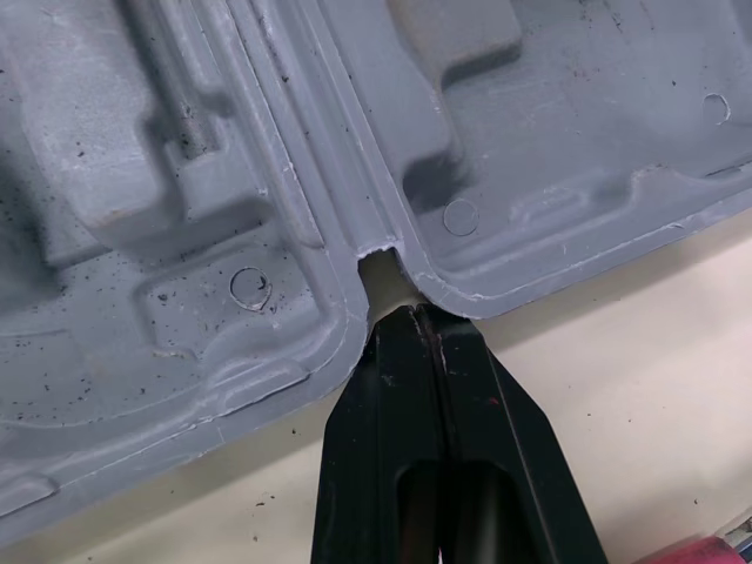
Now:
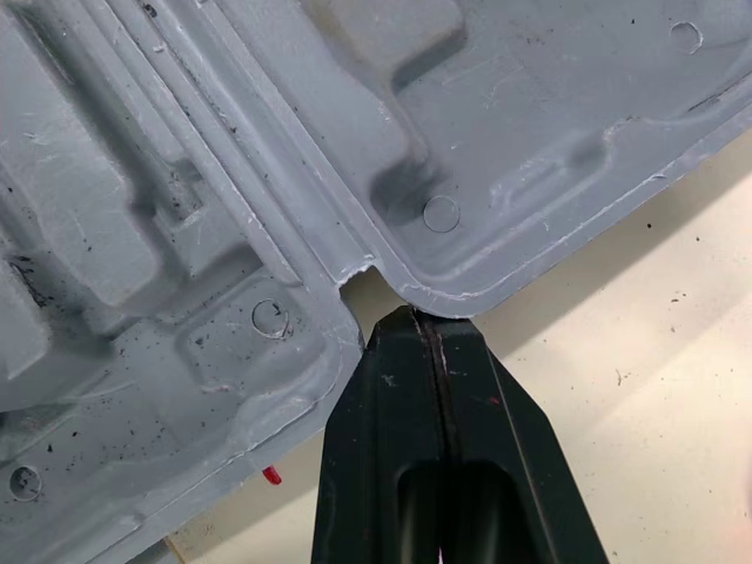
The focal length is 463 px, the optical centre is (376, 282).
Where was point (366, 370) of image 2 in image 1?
on the gripper
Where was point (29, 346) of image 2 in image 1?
out of view
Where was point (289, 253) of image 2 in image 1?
moved
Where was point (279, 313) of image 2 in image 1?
moved
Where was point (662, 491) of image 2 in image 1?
out of view
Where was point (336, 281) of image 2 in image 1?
moved
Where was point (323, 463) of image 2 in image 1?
on the gripper
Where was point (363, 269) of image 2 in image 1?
moved
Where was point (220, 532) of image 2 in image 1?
out of view
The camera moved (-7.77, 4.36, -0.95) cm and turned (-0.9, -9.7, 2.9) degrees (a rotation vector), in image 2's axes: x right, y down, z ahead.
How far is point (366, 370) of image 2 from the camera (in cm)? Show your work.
Same point in image 1: it moves with the camera, so can't triangulate
Estimated depth ~ 7.7 cm
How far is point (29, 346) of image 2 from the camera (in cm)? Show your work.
Same point in image 1: out of view, so can't triangulate
Estimated depth ~ 9.7 cm
